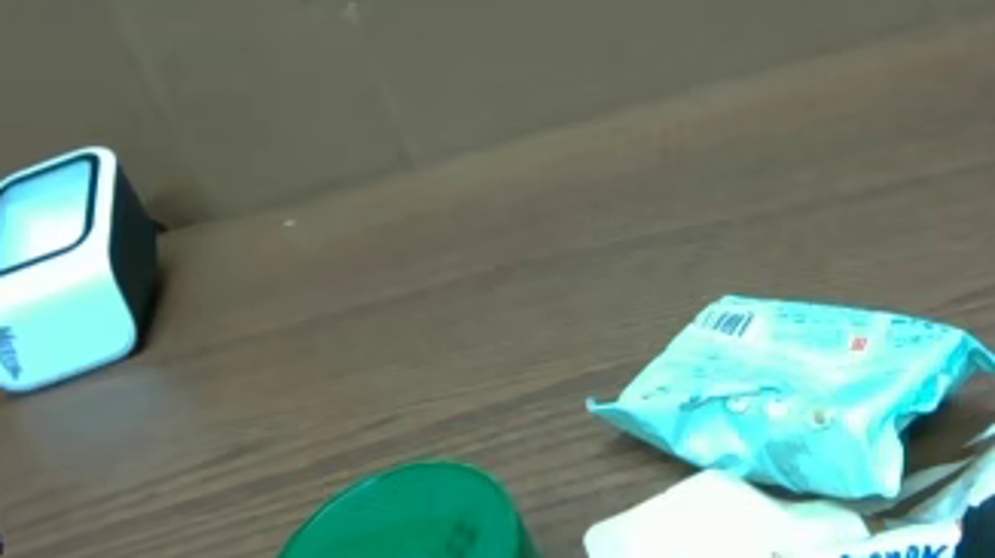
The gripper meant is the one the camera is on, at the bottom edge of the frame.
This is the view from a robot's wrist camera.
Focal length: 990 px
The teal pouch at (782, 391) on the left side of the tool? Reply YES or NO.
NO

if the hand moves 13 in straight ahead, does it still fall short of the teal pouch at (782, 391)
Reply YES or NO.
NO

